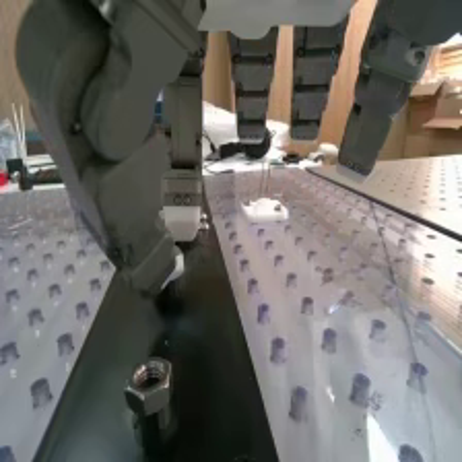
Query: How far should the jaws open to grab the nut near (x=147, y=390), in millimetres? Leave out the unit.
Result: 12
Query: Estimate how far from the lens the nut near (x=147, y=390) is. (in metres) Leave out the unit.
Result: 0.08
